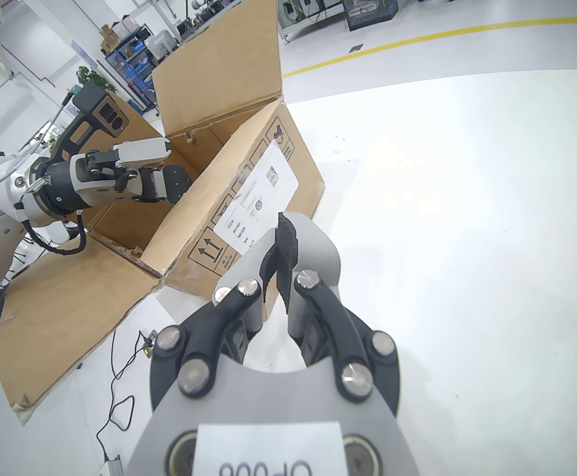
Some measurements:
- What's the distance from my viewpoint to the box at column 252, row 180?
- Maybe 23.8 cm.
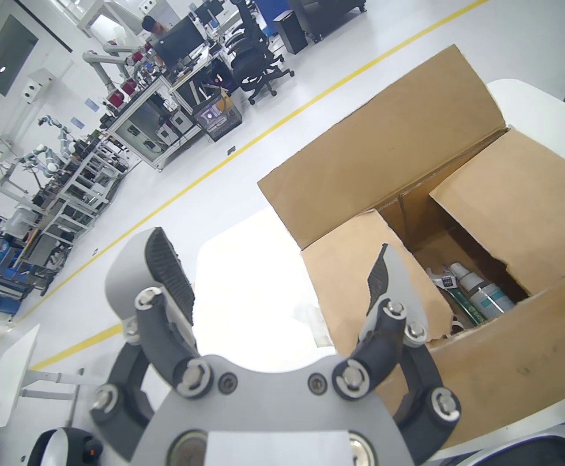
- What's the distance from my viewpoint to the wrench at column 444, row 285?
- Maybe 32.9 cm.
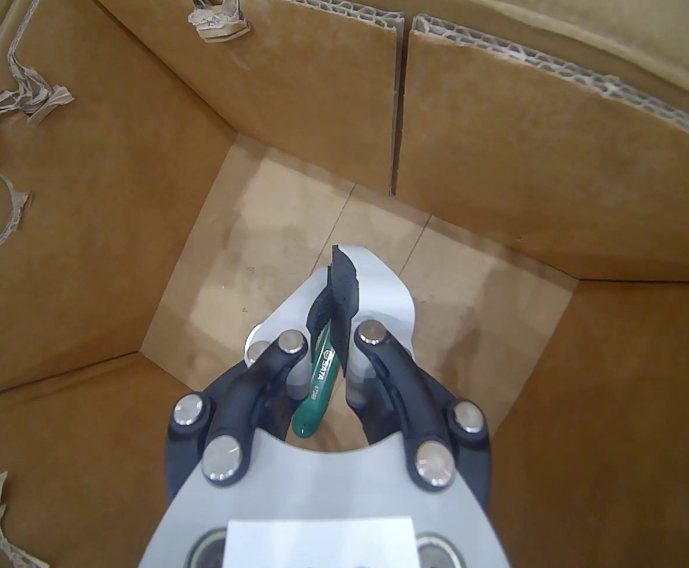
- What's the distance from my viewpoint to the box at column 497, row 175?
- Maybe 11.0 cm.
